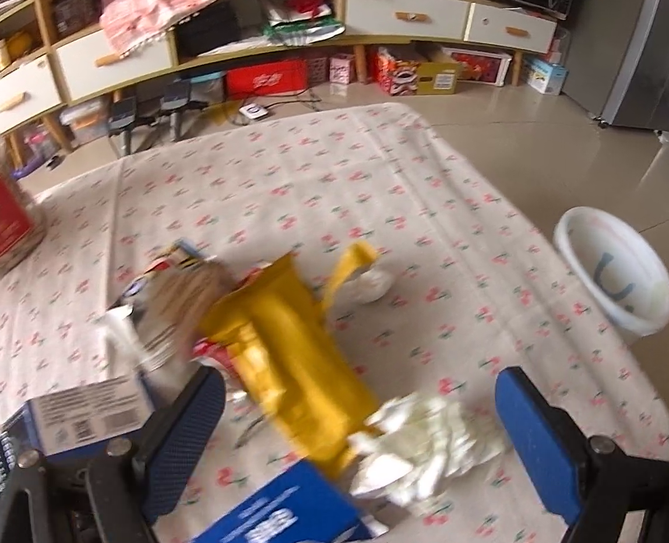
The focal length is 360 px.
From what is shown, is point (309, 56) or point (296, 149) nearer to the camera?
point (296, 149)

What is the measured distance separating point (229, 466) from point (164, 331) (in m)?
0.093

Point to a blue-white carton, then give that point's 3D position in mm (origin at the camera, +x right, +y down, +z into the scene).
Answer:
[88,415], at (-149, 85, 165)

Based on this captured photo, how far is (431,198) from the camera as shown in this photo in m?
0.339

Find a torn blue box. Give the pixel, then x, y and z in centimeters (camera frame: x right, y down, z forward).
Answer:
(281, 538), at (-3.1, 14.2, 15.2)

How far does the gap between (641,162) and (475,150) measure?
3.026 feet

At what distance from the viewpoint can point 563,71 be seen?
126.8 cm

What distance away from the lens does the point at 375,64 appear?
115.5cm

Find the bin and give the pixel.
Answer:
[613, 275]

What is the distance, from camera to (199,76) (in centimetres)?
99.5

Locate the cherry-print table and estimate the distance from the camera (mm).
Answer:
(316, 200), 336 mm

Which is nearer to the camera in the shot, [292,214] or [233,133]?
[292,214]

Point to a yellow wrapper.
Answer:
[298, 357]

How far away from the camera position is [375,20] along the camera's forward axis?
0.973 meters

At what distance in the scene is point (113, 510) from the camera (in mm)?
47

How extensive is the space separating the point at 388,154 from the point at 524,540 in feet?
1.255

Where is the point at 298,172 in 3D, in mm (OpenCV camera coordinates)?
(-38, -103, 361)

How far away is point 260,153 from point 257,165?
23 millimetres

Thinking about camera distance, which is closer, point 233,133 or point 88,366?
point 88,366

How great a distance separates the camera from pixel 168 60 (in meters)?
0.874

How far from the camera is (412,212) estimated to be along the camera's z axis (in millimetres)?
327

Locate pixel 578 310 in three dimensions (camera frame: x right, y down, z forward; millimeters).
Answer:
(221, 36, 269)

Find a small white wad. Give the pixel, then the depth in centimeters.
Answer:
(368, 284), 26.1 centimeters
